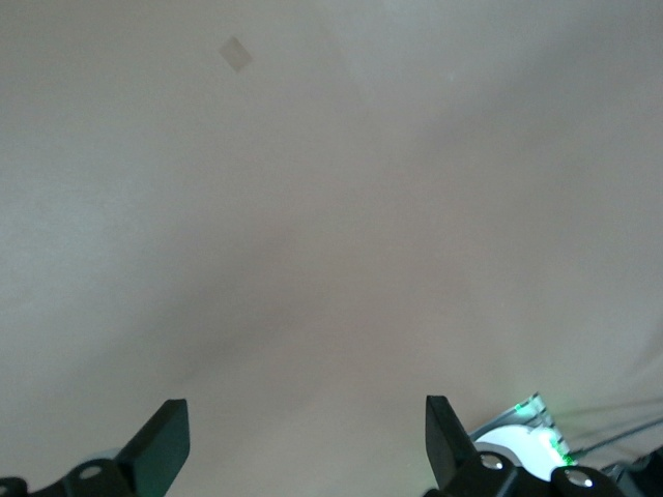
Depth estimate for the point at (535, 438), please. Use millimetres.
641
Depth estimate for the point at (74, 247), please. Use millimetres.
472
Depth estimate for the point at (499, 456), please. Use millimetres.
106
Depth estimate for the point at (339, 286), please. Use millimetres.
532
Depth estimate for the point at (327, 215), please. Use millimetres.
500
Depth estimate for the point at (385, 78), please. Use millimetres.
456
